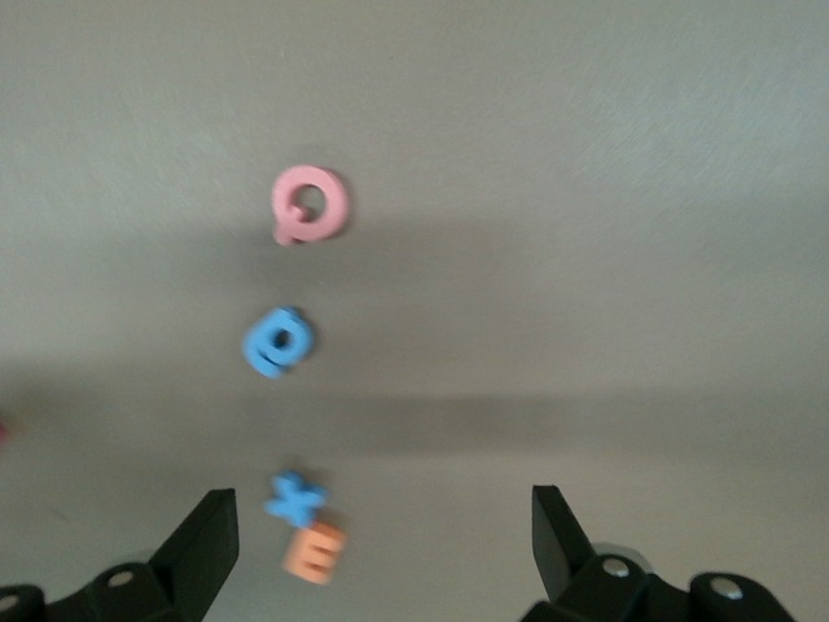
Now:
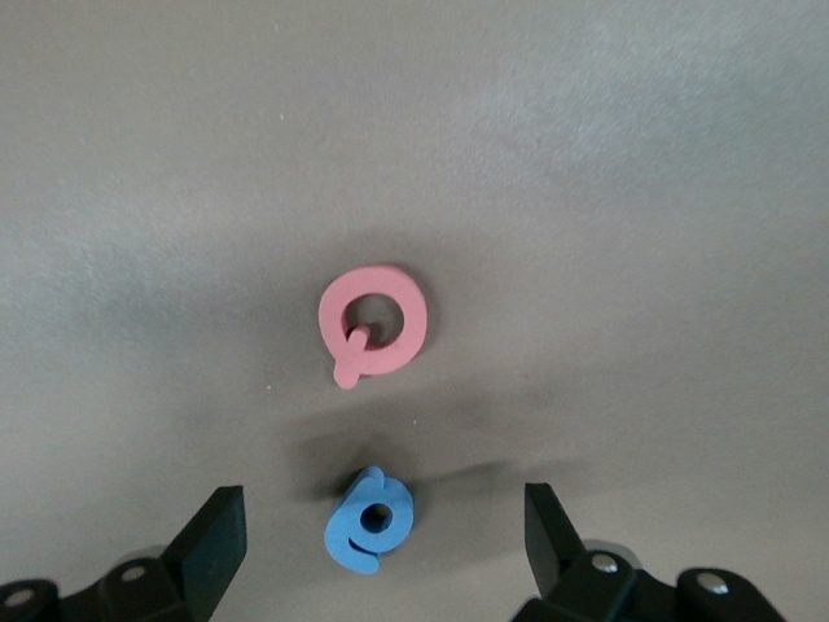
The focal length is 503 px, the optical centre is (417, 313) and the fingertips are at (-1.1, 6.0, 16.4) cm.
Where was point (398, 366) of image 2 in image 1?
[316, 237]
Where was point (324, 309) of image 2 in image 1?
[276, 185]
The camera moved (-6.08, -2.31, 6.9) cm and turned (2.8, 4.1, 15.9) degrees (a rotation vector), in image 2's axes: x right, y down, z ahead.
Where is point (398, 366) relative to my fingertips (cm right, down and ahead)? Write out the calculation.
In image 1: (316, 237)
Lens distortion: small
With the camera's turn undone = (316, 237) rotated by (-2.8, -4.1, -15.9) degrees = (265, 296)
Parallax in x = 265 - 398 = -133 px
Pixels from centre = 265 - 417 = -152 px
Depth = (focal length · move right - pixels from centre · move ahead) / parallax = (503 · (-6.08) - (-152) · 6.9) / (-133) = (-3058.24 - (-1048.8)) / (-133) = -2009.44 / (-133) = 15.1 cm
Right of the camera = (x - centre x) · depth / focal length = (398 - 417) · 15.1 / 503 = -0.6 cm
Down from the camera = (y - centre y) · depth / focal length = (366 - 313) · 15.1 / 503 = 1.6 cm
From the fingertips = (right, down, depth) - fingertips = (-0.6, 1.6, 15.1) - (-1.1, 6.0, 16.4) = (0.5, -4.4, -1.3) cm
Between the fingers? no
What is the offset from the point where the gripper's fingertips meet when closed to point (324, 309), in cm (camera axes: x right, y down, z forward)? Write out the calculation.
In image 1: (276, 185)
Lens distortion: small
With the camera's turn undone = (276, 185) rotated by (-2.8, -4.1, -15.9) degrees = (211, 257)
Parallax in x = 211 - 324 = -113 px
Pixels from centre = 211 - 417 = -206 px
Depth = (focal length · move right - pixels from centre · move ahead) / parallax = (503 · (-6.08) - (-206) · 6.9) / (-113) = (-3058.24 - (-1421.4)) / (-113) = -1636.84 / (-113) = 14.5 cm
Right of the camera = (x - centre x) · depth / focal length = (324 - 417) · 14.5 / 503 = -2.7 cm
Down from the camera = (y - centre y) · depth / focal length = (309 - 313) · 14.5 / 503 = -0.1 cm
From the fingertips = (right, down, depth) - fingertips = (-2.7, -0.1, 14.5) - (-1.1, 6.0, 16.4) = (-1.6, -6.1, -1.9) cm
Between the fingers? no
